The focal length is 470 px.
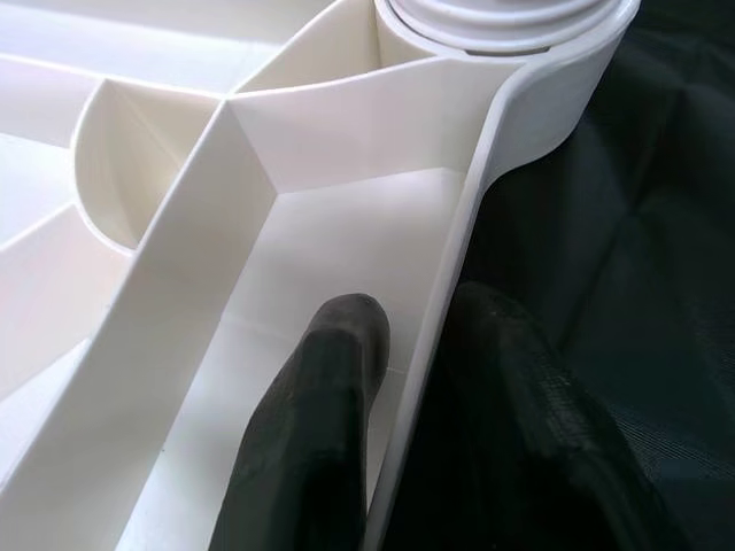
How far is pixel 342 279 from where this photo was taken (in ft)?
0.41

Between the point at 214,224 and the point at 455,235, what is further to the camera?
the point at 214,224

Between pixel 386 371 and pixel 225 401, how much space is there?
0.151ft

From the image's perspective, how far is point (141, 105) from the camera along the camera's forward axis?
0.405 ft

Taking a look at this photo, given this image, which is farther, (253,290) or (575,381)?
(253,290)

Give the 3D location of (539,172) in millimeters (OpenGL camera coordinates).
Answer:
(44, 27, -124)

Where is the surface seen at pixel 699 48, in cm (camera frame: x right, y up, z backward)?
(9.0, 6.2, -12.9)

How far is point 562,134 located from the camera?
0.374ft

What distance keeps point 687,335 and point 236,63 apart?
165 millimetres

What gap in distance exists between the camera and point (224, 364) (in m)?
0.12

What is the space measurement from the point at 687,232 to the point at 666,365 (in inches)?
1.34

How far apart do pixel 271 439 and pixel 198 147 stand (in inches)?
2.96

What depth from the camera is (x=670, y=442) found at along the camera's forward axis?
0.287 ft

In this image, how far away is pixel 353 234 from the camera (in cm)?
13.0

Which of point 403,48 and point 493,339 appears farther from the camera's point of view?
point 403,48

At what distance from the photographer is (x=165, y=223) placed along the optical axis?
3.98 inches

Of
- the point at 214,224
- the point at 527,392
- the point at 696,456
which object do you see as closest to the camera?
the point at 527,392

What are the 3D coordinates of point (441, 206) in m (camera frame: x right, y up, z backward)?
(0.018, 0.018, -0.123)

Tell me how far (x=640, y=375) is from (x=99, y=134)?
13.7 centimetres

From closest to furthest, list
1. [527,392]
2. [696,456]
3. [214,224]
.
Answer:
[527,392] → [696,456] → [214,224]

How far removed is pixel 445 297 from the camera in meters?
0.07

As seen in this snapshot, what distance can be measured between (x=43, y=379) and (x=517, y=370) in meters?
0.12

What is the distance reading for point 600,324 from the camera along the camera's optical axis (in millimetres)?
102
